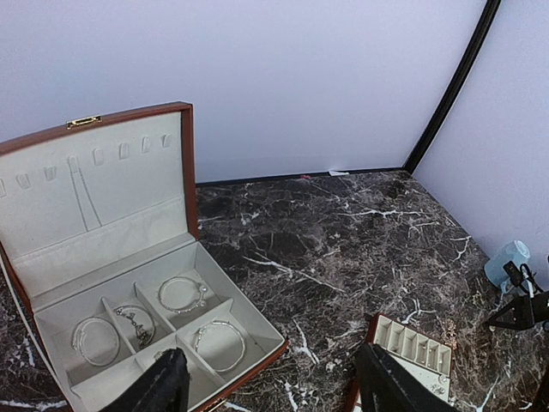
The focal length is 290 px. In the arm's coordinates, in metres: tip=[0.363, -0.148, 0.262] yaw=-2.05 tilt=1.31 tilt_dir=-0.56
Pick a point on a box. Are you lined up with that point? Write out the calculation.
Box: at (105, 262)
Going straight down, the gripper lands: below the picture
Error right in the picture ≈ -0.145 m
Error up in the picture ≈ 0.153 m
Picture right, in the arm's axes = (cos(yaw), sin(yaw)) = (cos(-2.05), sin(-2.05)) = (-0.461, -0.887)
Picture up, in the arm's axes = (-sin(yaw), cos(yaw)) = (0.887, -0.461)
Move = error right * picture right + error up * picture up = -0.145 * (-0.461, -0.887) + 0.153 * (0.887, -0.461) = (0.203, 0.058) m
Target = tip + move = (0.363, -0.148) + (0.203, 0.058) = (0.566, -0.090) m
Distance to move = sqrt(0.203^2 + 0.058^2) = 0.211 m
Lined up (within 0.02 m)? 0.211 >= 0.02, so no
